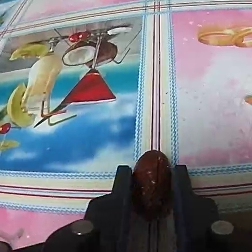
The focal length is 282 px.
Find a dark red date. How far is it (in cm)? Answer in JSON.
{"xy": [149, 189], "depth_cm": 11.4}
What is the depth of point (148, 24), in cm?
20.8
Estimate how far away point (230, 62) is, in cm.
17.4
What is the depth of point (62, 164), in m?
0.146
